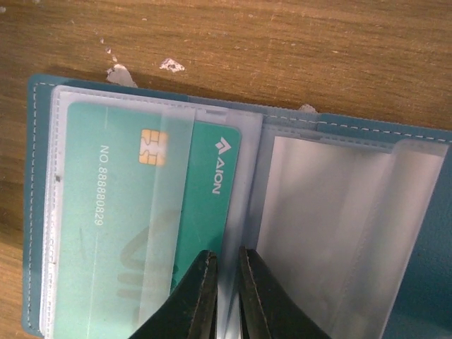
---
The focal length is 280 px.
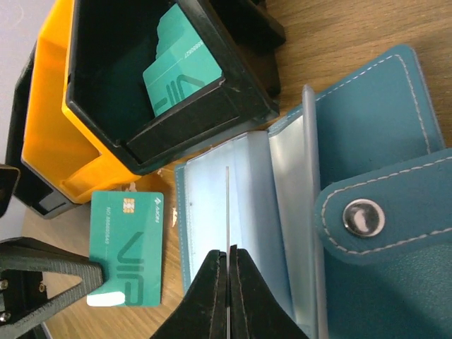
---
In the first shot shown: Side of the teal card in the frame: left.
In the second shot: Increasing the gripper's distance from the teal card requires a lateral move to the right.
